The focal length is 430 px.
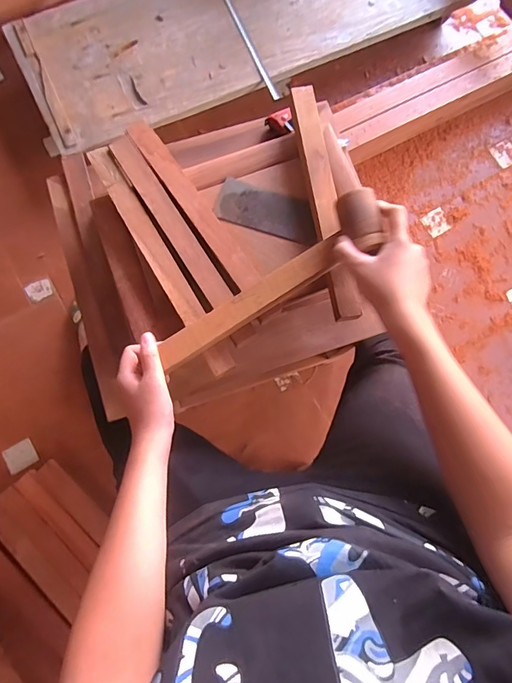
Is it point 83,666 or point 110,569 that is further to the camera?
point 110,569

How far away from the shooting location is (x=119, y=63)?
3.849 ft

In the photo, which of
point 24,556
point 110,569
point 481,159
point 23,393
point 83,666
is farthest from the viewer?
point 481,159

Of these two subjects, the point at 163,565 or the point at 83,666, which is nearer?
the point at 83,666

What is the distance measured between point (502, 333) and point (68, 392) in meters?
1.188

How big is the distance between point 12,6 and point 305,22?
877 millimetres

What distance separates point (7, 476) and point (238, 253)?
900mm

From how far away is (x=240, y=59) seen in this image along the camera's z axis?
1182 mm

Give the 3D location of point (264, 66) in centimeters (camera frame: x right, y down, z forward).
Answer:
(2.4, -75.9, 118.0)

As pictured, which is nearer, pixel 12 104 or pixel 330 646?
pixel 330 646

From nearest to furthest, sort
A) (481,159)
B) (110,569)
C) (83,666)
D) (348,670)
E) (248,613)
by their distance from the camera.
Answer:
1. (348,670)
2. (248,613)
3. (83,666)
4. (110,569)
5. (481,159)

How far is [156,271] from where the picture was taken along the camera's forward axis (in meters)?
0.565

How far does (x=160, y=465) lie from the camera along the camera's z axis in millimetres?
472

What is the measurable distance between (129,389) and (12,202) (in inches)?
39.45

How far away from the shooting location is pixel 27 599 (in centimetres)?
98.8

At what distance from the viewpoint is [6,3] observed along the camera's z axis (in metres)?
1.270

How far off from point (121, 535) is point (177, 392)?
0.786 ft

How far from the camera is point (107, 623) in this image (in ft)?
1.173

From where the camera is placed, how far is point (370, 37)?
1224 millimetres

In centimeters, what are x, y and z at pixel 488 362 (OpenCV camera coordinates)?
(62.3, 5.5, 114.5)

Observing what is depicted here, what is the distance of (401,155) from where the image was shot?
1.268m

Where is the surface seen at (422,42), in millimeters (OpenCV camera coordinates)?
(532, -955, 1365)

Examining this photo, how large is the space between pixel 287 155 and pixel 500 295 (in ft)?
2.820
